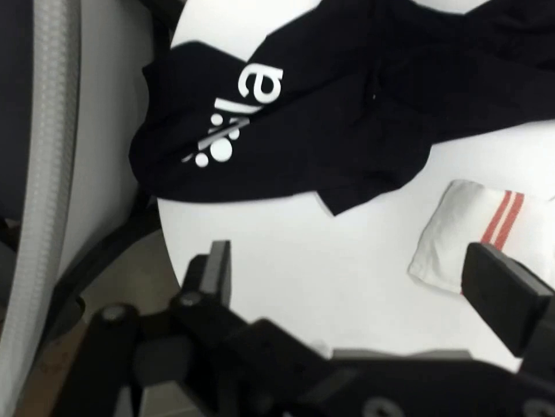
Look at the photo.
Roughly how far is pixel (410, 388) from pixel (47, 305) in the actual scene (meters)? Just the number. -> 0.237
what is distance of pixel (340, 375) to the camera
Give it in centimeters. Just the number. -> 8.2
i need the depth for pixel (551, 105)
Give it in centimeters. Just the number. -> 47.1
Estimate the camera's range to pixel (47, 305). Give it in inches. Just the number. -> 10.0
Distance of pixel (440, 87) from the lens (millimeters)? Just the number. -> 482
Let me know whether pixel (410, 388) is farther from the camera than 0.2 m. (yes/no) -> No.
